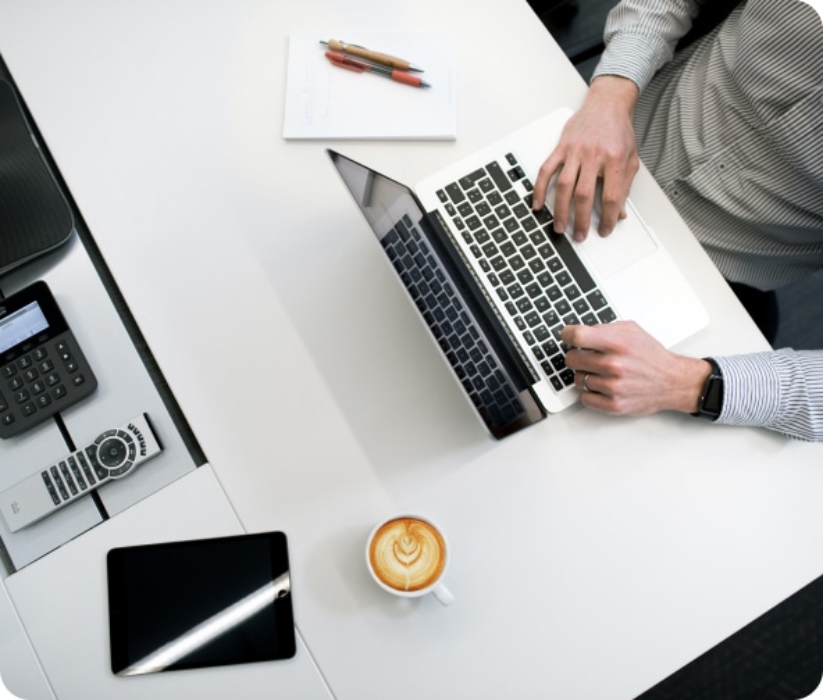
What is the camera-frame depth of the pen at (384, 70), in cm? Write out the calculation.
Opposite edges: (325, 56), (430, 85)
Real span across the view ≈ 14.5 cm
Span in pixels = √((430 - 325)² + (85 - 56)²) = 109 px
Focal length ≈ 630 px
Depth = focal length × real span / span in pixels = 630 × 14.5 / 109 = 83.8 cm
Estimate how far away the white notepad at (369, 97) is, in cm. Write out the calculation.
Opposite edges: (284, 89), (456, 88)
Real span across the view ≈ 22.7 cm
Span in pixels = √((456 - 284)² + (89 - 88)²) = 172 px
Depth = focal length × real span / span in pixels = 630 × 22.7 / 172 = 83.1 cm
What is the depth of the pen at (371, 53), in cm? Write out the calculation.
Opposite edges: (320, 40), (423, 71)
Real span across the view ≈ 14.1 cm
Span in pixels = √((423 - 320)² + (71 - 40)²) = 108 px
Depth = focal length × real span / span in pixels = 630 × 14.1 / 108 = 82.2 cm
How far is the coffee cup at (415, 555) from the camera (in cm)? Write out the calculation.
Opposite edges: (409, 516), (409, 598)
Real span across the view ≈ 8.9 cm
Span in pixels = 598 - 516 = 82 px
Depth = focal length × real span / span in pixels = 630 × 8.9 / 82 = 68.4 cm
